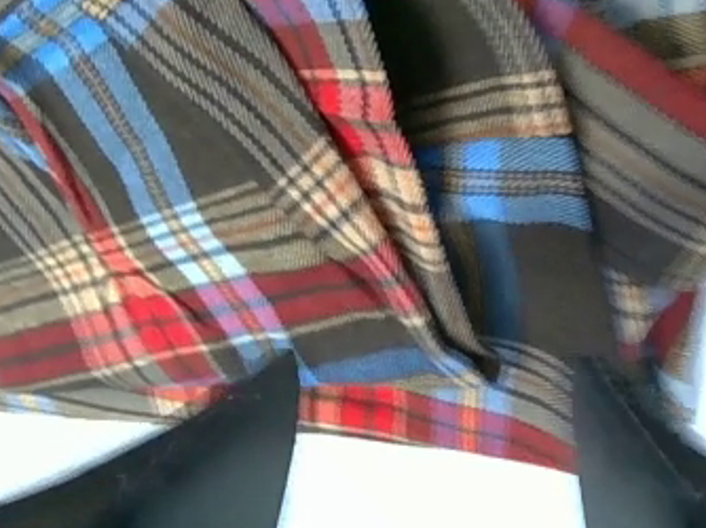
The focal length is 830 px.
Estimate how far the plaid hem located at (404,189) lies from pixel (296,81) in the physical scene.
Estimated: 33 millimetres.

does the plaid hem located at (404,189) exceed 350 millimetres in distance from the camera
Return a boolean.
False

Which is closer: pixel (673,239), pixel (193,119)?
Pixel (673,239), it seems.

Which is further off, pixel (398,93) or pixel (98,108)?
Pixel (98,108) lies farther out.

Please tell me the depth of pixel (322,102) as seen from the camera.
Close to 179 millimetres.

